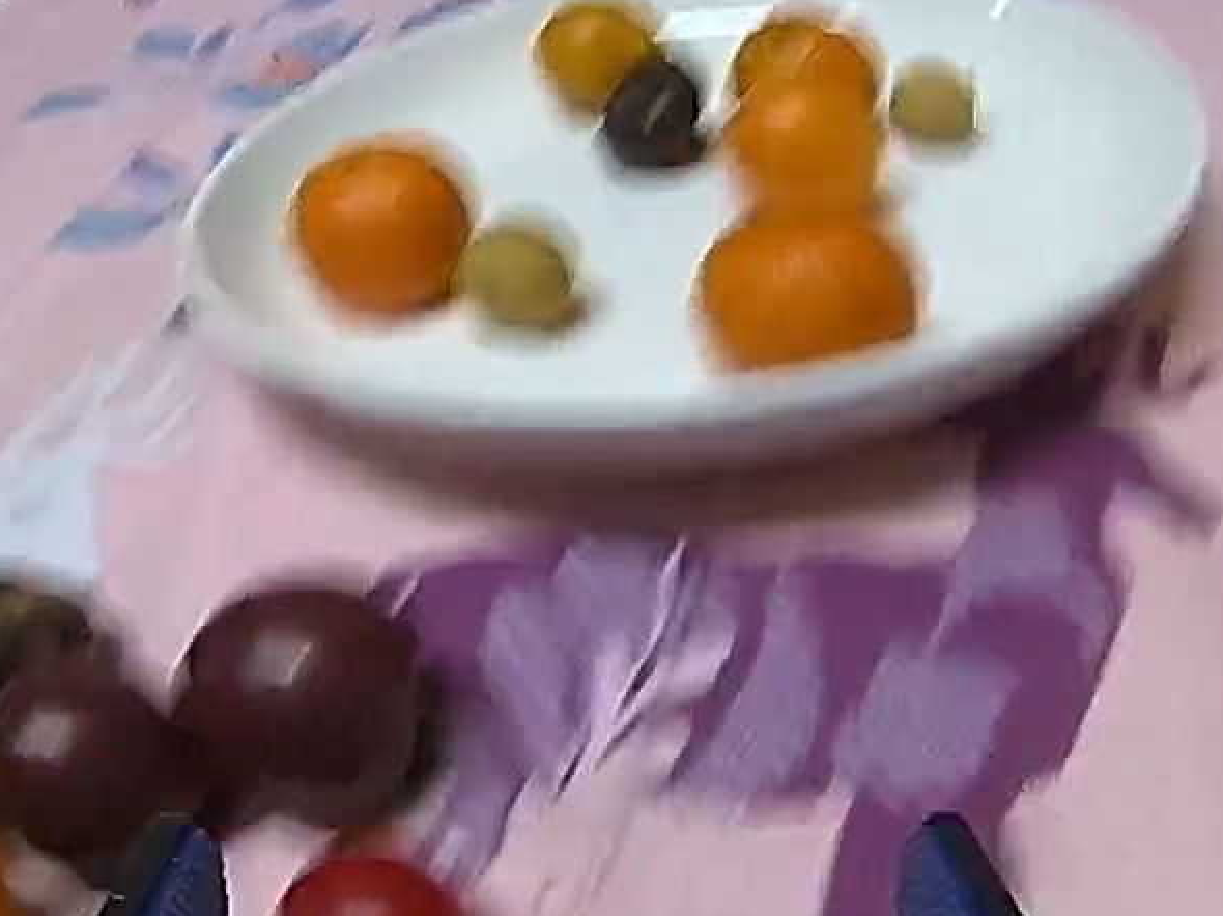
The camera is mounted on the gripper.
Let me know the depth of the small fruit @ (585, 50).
Approx. 36 centimetres.
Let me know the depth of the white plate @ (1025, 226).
Approx. 29 centimetres.
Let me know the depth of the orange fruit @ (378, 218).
Approx. 29 centimetres.
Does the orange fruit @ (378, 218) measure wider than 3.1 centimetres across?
Yes.
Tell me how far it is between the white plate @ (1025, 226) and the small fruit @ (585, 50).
Approx. 14 centimetres.
